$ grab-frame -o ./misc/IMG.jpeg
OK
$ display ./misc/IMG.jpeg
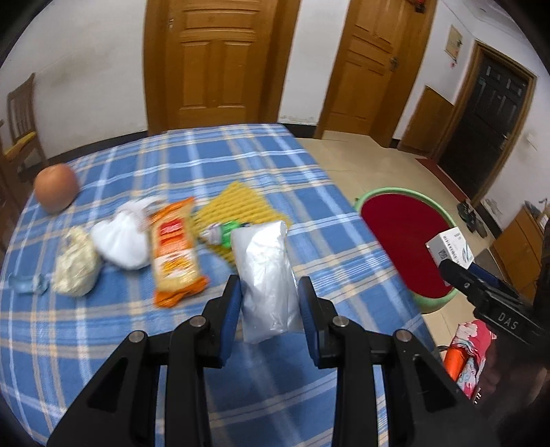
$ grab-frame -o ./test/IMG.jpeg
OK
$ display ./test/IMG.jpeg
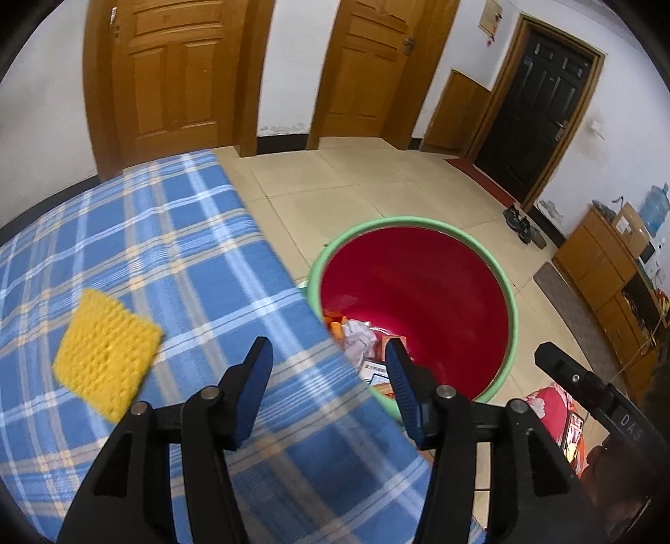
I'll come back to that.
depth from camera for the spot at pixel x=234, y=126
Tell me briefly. Close to 134.2 cm.
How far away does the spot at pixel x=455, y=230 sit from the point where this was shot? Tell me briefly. 29.9 cm.
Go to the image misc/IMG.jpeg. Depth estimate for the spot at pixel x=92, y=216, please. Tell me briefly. About 19.3 cm from the camera.
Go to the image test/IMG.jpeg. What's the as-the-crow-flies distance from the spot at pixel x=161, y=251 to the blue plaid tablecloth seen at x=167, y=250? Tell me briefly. About 0.5 cm apart.
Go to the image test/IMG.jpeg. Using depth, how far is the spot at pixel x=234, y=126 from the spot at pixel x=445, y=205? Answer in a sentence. That's roughly 145.6 cm.
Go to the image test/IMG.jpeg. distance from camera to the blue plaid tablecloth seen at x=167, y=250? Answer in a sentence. I'd estimate 18.7 cm.
